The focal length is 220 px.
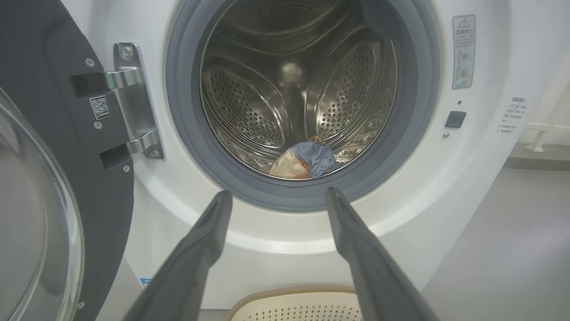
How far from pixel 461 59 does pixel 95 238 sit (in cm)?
44.9

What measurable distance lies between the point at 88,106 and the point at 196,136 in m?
0.11

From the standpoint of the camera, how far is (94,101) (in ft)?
0.65

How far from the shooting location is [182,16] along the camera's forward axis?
0.705 ft

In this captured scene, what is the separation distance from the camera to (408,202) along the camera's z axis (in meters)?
0.34

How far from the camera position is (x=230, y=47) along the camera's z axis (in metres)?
0.55

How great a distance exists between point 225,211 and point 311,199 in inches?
10.18

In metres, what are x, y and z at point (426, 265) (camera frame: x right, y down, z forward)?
(0.270, 0.176, 0.407)

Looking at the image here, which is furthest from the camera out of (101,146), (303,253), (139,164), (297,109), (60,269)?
(297,109)

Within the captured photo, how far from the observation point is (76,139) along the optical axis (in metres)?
0.19

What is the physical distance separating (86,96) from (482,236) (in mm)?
1068

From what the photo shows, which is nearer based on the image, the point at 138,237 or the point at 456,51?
the point at 456,51

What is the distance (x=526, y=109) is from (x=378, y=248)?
347 millimetres

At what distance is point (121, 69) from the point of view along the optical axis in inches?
9.21

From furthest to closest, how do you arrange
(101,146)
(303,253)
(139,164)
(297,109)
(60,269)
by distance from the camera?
1. (297,109)
2. (303,253)
3. (139,164)
4. (101,146)
5. (60,269)

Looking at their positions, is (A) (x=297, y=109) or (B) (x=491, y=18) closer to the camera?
(B) (x=491, y=18)

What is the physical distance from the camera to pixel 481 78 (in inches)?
10.01

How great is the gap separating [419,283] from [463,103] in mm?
365

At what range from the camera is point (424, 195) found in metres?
0.33

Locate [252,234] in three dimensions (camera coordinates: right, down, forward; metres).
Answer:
(-0.054, 0.107, 0.375)

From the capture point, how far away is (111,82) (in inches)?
8.37

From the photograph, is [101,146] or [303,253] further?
[303,253]

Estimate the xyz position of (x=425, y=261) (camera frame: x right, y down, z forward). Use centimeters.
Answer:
(26.3, 16.7, 40.1)
